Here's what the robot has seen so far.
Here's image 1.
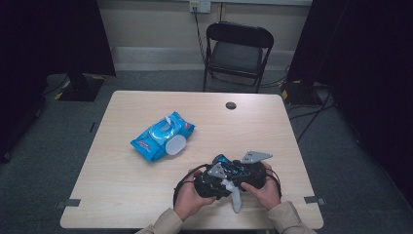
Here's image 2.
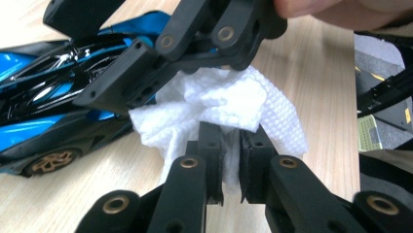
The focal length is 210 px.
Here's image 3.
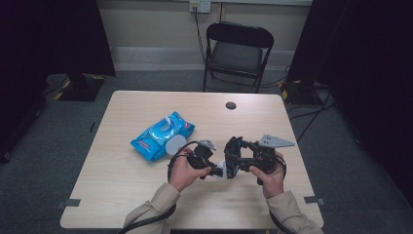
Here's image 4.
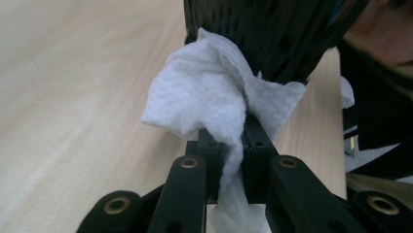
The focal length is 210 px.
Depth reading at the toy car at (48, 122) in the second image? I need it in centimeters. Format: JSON {"answer_cm": 9.7}
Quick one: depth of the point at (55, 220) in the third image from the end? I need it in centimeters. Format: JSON {"answer_cm": 10.1}
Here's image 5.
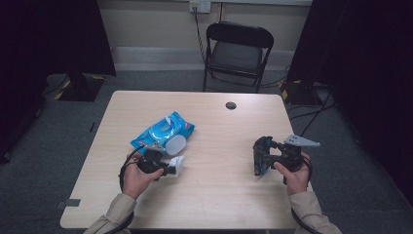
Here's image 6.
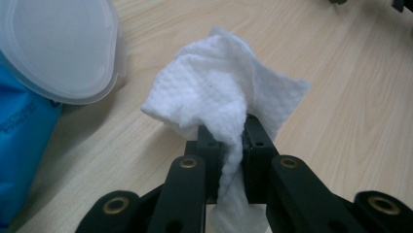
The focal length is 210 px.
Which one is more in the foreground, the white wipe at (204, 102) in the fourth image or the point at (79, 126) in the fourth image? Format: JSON {"answer": "white wipe at (204, 102) in the fourth image"}
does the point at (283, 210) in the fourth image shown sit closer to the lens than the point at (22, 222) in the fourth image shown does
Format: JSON {"answer": true}
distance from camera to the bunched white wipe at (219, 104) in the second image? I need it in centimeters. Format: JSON {"answer_cm": 8.7}
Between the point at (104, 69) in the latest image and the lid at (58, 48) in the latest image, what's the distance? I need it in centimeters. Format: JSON {"answer_cm": 2.6}
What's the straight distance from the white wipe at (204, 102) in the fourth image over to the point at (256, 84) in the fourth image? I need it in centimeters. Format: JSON {"answer_cm": 2.3}
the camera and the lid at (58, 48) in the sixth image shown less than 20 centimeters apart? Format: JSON {"answer": true}
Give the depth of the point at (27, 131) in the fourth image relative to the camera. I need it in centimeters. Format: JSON {"answer_cm": 12.2}
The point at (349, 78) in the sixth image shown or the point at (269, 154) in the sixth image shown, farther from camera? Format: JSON {"answer": "point at (349, 78) in the sixth image shown"}
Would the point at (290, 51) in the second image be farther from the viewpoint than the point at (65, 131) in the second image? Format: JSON {"answer": true}
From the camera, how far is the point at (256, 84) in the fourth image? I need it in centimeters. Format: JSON {"answer_cm": 8.9}
